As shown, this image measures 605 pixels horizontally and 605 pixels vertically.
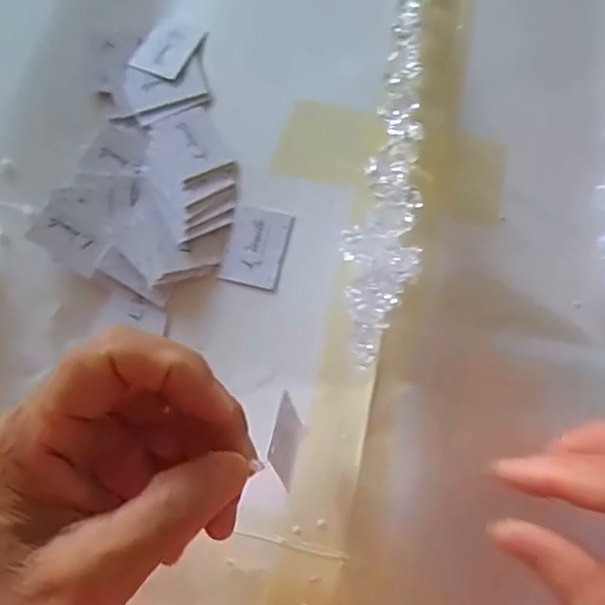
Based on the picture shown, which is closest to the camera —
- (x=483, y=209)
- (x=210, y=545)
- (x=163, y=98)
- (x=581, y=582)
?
(x=581, y=582)

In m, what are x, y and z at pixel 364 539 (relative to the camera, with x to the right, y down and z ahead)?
(0.027, 0.104, 0.267)

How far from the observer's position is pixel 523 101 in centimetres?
32.4

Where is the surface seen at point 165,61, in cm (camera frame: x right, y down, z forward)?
(-8.0, -14.2, 35.6)

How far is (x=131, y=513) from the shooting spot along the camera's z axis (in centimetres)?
18.2

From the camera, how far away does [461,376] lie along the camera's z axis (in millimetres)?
282

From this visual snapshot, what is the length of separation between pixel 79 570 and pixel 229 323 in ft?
0.48

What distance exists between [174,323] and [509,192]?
0.599ft

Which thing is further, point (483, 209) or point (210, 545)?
point (483, 209)

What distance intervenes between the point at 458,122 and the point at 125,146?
0.597 ft

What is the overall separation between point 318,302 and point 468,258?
7.7 cm

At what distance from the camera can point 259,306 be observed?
30.3cm

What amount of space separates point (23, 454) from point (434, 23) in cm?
30.1

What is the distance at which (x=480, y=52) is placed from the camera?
335 mm

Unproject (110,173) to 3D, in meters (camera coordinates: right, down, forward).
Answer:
(-0.104, -0.070, 0.329)

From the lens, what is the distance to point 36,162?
1.098ft

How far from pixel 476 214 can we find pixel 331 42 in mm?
135

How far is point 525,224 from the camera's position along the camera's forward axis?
0.30 meters

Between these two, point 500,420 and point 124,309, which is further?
point 124,309

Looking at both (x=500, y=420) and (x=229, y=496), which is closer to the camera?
(x=229, y=496)

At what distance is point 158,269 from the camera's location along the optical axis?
1.018ft

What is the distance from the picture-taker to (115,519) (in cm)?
18.0

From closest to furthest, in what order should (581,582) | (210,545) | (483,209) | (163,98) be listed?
1. (581,582)
2. (210,545)
3. (483,209)
4. (163,98)
